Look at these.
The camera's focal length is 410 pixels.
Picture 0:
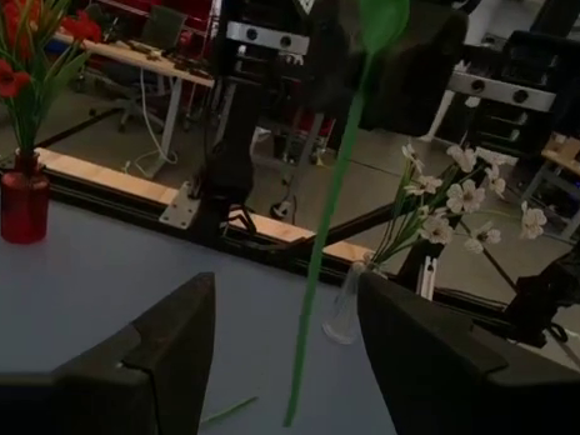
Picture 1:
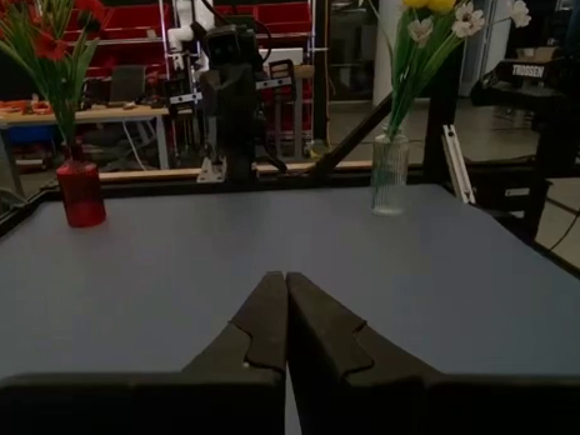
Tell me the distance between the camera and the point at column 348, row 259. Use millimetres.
It's 499 millimetres away.
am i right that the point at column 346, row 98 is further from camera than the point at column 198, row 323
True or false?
true
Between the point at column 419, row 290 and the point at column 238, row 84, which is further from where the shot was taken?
Farther: the point at column 238, row 84
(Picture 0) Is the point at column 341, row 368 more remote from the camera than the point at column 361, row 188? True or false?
false
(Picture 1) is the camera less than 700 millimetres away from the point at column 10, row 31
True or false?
true
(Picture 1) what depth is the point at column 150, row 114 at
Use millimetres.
Looks like 2621 millimetres.
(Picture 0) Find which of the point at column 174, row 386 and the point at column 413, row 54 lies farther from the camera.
The point at column 413, row 54, by depth.
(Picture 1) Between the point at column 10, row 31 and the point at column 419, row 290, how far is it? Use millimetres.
Straight line: 526 millimetres.
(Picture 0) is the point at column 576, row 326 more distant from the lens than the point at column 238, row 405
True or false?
true
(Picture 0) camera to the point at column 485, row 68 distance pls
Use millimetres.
Roughly 216 millimetres from the viewpoint.
